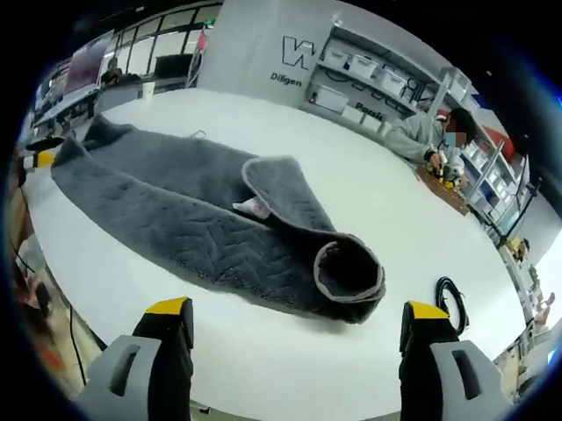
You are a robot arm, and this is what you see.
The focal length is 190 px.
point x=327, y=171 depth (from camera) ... 39.9 centimetres
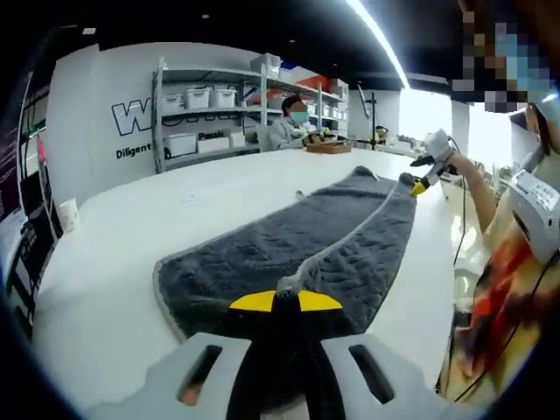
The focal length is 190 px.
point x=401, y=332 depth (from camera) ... 11.9 centimetres
